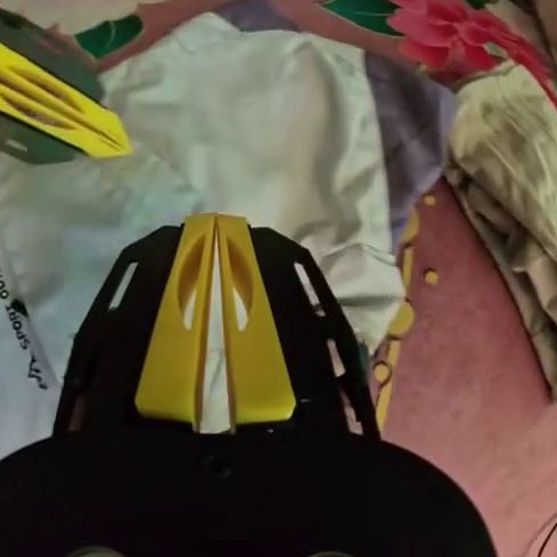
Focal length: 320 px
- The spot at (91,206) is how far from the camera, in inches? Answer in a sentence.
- The z-distance from the camera to the spot at (91,206) is 7.9 inches.
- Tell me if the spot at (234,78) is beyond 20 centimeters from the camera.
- yes
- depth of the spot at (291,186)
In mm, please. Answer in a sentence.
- The distance from the camera to the spot at (291,186) is 238 millimeters.
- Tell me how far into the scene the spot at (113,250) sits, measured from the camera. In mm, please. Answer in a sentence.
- The depth of the spot at (113,250) is 201 millimeters.
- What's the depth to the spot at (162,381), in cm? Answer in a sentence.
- The camera sees the spot at (162,381) at a depth of 6.5 centimeters.
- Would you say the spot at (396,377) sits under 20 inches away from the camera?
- yes
